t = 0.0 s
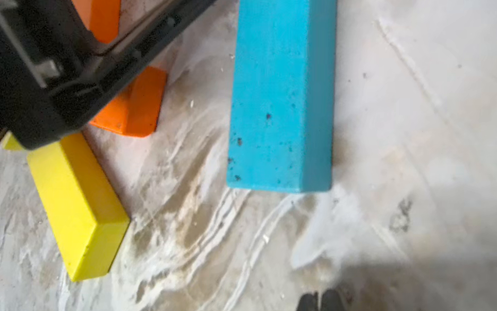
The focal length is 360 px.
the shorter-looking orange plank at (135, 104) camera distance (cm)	15.9
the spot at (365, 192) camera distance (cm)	9.4
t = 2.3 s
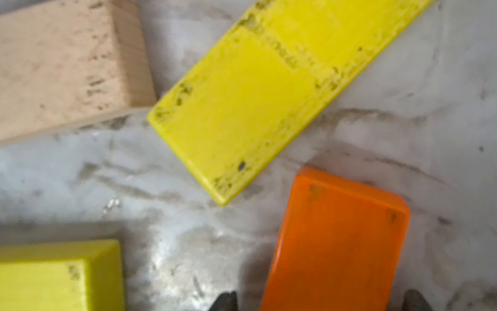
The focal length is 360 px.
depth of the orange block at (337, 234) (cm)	8.4
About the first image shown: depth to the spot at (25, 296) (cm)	25.0
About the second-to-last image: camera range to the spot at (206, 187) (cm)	14.1
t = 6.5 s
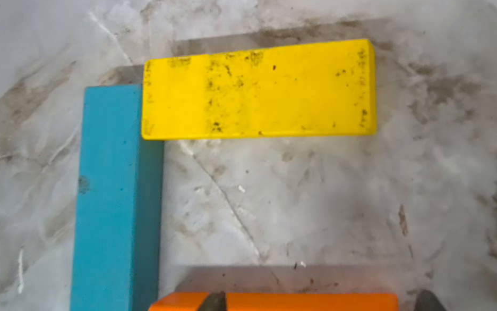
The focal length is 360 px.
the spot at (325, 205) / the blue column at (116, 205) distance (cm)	7.9
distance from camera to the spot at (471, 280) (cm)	10.8
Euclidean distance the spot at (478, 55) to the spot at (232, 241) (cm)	11.0
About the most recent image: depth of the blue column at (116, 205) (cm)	15.2
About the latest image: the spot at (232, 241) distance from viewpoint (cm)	14.6
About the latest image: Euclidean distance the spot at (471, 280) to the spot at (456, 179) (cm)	3.0
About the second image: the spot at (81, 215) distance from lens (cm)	11.8
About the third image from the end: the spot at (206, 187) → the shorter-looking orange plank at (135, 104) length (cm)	4.7
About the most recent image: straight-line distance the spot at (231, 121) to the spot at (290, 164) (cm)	2.6
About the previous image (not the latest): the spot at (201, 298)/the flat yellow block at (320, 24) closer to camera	flat yellow block at (320, 24)
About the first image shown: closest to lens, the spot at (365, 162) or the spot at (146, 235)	spot at (365, 162)
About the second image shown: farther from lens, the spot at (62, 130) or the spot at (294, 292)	spot at (62, 130)
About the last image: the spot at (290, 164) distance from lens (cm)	13.6
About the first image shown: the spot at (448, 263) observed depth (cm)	7.8
